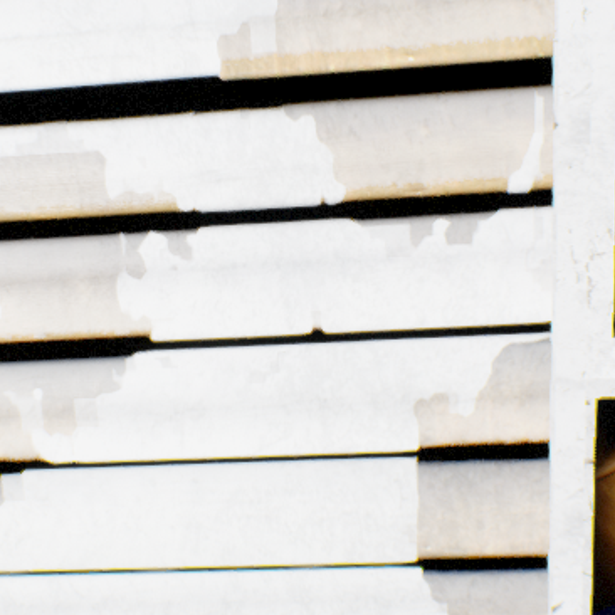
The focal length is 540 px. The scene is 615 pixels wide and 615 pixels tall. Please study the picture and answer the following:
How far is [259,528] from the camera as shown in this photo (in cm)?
110

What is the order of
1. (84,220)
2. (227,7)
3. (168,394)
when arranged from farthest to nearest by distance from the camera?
(168,394)
(84,220)
(227,7)

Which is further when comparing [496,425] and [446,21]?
[496,425]

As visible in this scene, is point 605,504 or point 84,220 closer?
point 84,220

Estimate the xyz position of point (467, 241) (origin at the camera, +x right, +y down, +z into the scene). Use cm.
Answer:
(28, -12, 99)

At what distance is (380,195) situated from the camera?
3.13 feet

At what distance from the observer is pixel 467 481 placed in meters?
1.10

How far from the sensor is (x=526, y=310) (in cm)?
102

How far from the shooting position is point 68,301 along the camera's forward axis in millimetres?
967

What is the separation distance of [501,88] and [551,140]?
0.13m

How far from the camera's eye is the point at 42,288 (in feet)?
3.14

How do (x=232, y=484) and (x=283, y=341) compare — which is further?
(x=232, y=484)

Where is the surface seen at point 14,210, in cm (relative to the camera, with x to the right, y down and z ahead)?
(-54, -18, 92)

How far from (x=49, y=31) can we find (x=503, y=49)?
0.78m

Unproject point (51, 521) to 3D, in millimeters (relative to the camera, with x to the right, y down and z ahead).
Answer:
(-514, 421, 1077)

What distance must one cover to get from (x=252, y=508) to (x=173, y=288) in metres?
0.46

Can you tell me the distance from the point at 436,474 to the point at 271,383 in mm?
357

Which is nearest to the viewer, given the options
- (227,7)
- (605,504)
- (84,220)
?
(227,7)

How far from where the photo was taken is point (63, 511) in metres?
1.07

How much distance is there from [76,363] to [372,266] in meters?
0.58

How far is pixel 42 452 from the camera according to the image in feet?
3.41

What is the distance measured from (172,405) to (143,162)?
18.1 inches

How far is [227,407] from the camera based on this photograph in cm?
104
